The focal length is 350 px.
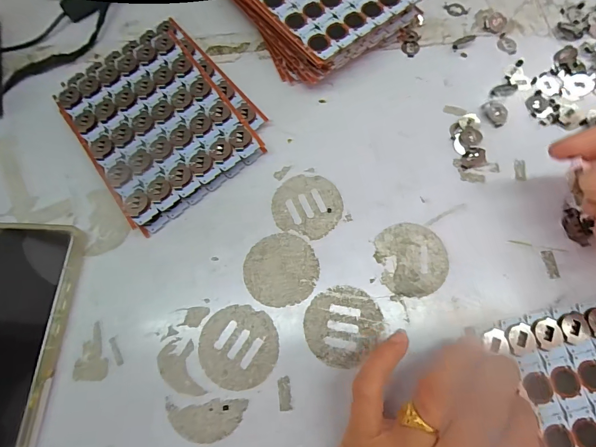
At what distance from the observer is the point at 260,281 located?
0.25 m

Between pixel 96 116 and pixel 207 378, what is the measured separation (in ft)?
0.74

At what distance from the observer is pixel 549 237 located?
256 mm

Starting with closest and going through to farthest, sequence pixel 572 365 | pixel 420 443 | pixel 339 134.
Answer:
1. pixel 420 443
2. pixel 572 365
3. pixel 339 134

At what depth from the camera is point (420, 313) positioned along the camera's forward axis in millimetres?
241

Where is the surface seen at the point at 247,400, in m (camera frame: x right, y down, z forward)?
(-0.033, 0.117, 0.229)

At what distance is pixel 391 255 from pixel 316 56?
0.16 metres

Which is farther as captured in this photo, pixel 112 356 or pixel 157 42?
pixel 157 42

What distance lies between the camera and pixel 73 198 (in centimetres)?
28.2

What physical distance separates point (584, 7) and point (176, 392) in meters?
0.47

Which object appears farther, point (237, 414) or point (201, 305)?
point (201, 305)

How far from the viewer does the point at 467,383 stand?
193 millimetres

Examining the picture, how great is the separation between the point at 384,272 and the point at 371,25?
195 mm

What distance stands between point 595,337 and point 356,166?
19.9 centimetres

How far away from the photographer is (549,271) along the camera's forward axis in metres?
0.25

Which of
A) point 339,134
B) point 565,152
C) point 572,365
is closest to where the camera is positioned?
point 565,152

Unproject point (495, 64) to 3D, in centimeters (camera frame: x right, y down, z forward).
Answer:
(17.6, -14.1, 30.7)

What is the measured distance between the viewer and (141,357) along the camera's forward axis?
0.24 metres

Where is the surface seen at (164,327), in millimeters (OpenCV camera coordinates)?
(-95, 74, 247)

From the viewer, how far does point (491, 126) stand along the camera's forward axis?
283 millimetres

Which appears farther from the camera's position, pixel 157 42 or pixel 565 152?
pixel 157 42

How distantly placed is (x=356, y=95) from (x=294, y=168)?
9.0 cm

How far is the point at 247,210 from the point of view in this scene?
0.895 feet
